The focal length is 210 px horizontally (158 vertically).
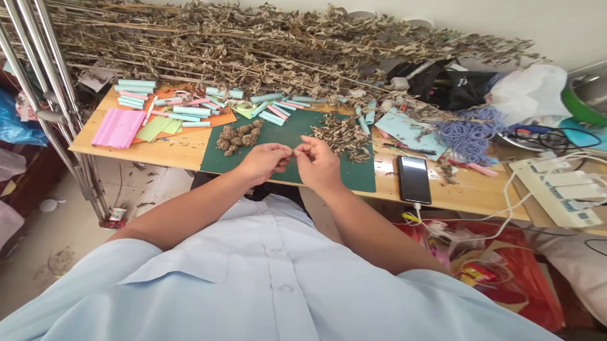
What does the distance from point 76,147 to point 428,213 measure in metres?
1.692

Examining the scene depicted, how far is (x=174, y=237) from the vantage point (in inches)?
11.88

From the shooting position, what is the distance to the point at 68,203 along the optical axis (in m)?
0.833

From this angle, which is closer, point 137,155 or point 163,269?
point 163,269

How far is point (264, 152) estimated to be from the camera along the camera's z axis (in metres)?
0.407

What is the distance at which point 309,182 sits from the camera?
0.427 meters

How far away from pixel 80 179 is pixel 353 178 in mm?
990

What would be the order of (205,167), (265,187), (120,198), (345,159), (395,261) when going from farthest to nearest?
(120,198), (265,187), (345,159), (205,167), (395,261)

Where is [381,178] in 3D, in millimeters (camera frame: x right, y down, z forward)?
(191, 25, 636)

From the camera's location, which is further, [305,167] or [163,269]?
[305,167]

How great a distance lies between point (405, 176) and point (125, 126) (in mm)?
740

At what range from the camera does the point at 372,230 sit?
413mm

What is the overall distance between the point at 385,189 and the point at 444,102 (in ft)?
1.192

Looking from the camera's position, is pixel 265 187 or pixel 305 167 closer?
pixel 305 167

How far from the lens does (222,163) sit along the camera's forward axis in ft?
1.593

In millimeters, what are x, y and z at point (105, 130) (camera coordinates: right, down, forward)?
(-481, -129, 399)

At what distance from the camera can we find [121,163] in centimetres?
98.1

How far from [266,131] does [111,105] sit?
0.440 m

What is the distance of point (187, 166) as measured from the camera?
0.459 m

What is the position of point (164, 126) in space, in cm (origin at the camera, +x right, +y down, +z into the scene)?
(-35.8, -15.3, 47.0)

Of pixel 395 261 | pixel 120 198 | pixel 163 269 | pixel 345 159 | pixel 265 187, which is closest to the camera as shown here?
pixel 163 269

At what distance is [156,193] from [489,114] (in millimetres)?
1341

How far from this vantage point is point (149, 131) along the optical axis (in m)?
0.449
